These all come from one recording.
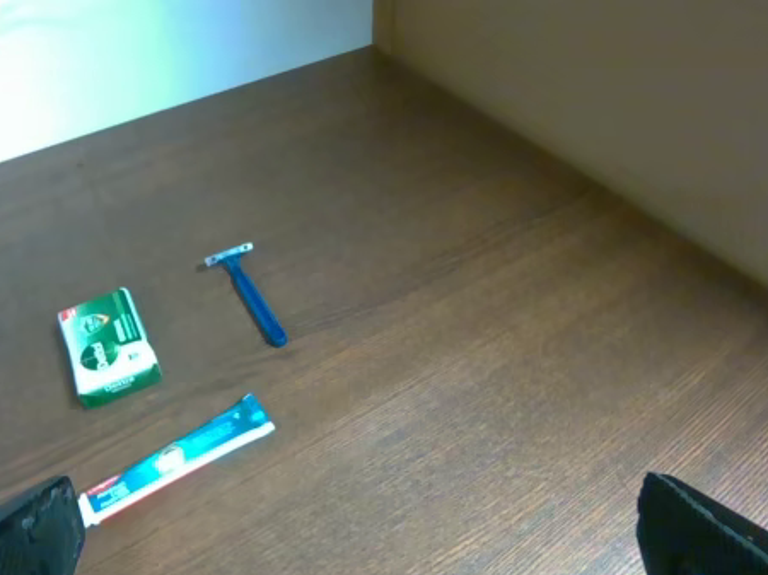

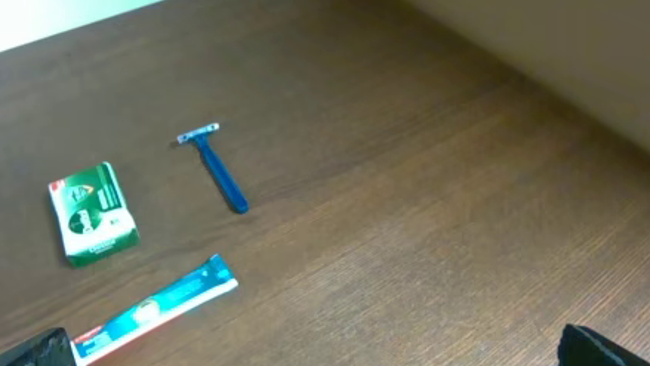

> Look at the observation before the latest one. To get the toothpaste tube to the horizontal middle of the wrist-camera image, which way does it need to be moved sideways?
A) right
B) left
A) right
